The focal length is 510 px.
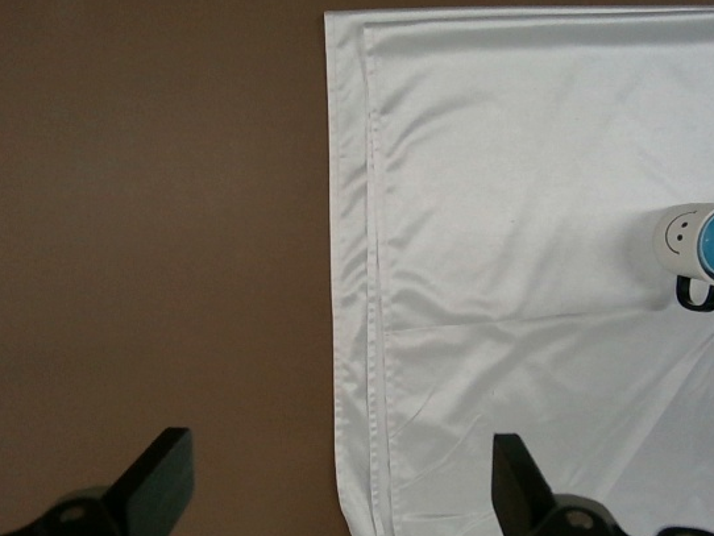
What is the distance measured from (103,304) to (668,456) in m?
0.73

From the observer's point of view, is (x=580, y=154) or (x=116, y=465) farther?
(x=116, y=465)

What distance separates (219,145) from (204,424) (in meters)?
0.34

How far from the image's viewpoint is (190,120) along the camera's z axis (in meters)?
0.59

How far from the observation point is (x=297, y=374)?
628mm

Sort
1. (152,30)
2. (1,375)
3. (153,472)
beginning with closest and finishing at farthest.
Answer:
(153,472)
(152,30)
(1,375)

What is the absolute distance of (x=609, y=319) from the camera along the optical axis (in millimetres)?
616

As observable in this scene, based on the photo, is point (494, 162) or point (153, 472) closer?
point (153, 472)

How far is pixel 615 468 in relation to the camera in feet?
2.09

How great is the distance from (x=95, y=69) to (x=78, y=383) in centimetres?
37.3

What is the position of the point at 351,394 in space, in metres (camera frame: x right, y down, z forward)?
(-0.007, 0.155, 0.629)

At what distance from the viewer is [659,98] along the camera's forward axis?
582 mm

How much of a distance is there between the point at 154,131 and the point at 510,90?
0.41 m

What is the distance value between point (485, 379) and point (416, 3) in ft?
1.48

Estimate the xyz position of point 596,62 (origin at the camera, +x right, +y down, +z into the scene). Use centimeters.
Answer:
(27.8, -23.9, 57.8)

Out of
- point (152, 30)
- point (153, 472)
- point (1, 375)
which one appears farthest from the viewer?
point (1, 375)

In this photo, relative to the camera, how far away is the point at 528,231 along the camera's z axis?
60.3 cm

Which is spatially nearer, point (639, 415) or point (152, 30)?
point (152, 30)

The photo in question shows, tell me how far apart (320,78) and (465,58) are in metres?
0.17

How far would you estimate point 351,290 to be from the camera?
61.4cm

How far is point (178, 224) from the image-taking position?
1.994 ft

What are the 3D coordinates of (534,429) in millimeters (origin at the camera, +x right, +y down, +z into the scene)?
(223, 204, 633)

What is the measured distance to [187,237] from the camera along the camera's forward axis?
1.999 ft
